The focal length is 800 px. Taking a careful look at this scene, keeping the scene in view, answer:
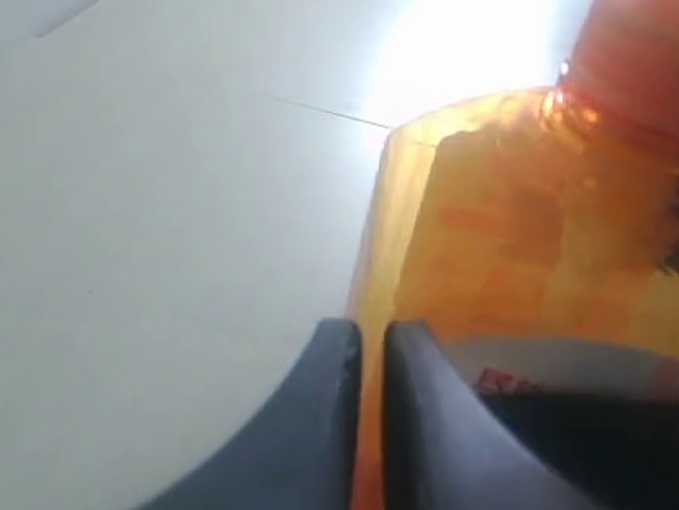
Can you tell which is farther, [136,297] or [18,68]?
[18,68]

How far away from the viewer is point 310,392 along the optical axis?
0.342 ft

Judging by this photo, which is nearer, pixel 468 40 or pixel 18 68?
pixel 18 68

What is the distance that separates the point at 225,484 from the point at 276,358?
0.952 feet

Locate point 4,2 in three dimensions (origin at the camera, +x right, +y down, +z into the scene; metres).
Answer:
(-0.221, -0.167, 0.540)

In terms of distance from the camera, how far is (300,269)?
42.1 cm

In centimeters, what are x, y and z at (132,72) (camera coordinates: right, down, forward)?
(-14.6, -12.8, 57.0)

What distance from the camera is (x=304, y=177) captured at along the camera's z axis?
1.624ft

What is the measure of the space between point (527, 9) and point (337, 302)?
1.807 feet

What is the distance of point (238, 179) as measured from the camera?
481 millimetres

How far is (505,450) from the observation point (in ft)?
0.284

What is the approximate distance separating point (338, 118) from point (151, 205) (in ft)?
0.559

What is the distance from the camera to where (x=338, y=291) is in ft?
1.350

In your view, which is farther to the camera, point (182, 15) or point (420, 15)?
point (420, 15)

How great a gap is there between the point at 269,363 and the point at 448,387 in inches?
10.54

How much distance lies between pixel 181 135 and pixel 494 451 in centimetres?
45.3

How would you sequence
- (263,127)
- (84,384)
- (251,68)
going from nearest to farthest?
(84,384)
(263,127)
(251,68)

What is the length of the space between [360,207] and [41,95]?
8.69 inches

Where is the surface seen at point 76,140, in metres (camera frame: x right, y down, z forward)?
(-0.156, -0.069, 0.489)

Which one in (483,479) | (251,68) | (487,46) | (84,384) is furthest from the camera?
(487,46)

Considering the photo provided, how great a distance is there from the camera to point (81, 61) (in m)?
0.572

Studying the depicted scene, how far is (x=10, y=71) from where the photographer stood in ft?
1.788

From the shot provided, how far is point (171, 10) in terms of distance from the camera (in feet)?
2.204
